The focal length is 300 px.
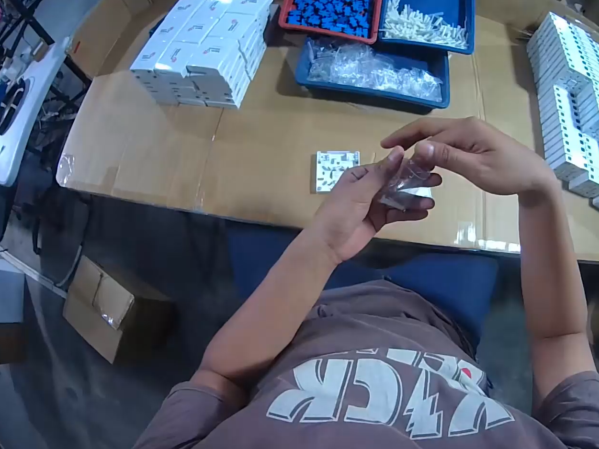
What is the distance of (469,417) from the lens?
0.652 feet

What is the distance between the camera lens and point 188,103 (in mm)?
659

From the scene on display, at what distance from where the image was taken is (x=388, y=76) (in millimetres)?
579

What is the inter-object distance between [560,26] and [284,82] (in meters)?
0.787

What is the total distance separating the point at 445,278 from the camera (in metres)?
0.511

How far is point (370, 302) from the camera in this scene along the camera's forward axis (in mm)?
411

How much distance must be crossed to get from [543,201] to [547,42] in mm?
700

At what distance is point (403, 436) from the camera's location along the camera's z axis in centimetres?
19.4

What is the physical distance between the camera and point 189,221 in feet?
4.563

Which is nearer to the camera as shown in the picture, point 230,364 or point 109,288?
point 230,364

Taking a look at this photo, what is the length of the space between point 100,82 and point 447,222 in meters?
1.089

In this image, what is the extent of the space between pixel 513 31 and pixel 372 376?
3.380ft

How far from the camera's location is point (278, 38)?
2.218 feet

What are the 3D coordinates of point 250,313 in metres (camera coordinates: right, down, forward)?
(-0.062, 0.109, 0.348)

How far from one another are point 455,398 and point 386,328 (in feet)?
0.419

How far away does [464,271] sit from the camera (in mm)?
536

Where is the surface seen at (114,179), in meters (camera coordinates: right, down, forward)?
(-0.480, -0.106, 0.644)

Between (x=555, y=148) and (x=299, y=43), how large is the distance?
0.700 meters

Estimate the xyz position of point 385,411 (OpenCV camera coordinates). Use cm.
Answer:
(7.6, 18.4, 23.7)

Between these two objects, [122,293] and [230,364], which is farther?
[122,293]
